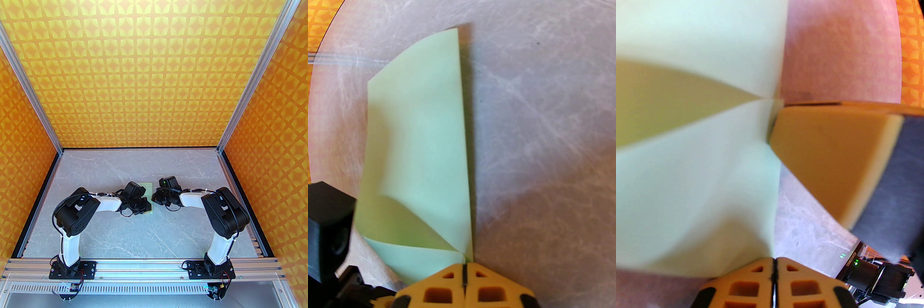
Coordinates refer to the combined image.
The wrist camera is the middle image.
Prompt: How long would a straight line from the sheet @ [421, 135] to the point at [541, 282] be?
Response: I get 8.5 centimeters.

Prompt: How long would a straight line from the point at [407, 40] to the point at [525, 148] be?
Response: I get 9.8 centimeters.

Prompt: How long would a straight line from the point at [458, 17] to the point at [521, 77] be?
Response: I get 4.8 centimeters.

Prompt: How long would a straight line from the point at [450, 155] to the point at [427, 28] be?
Response: I get 7.5 centimeters.

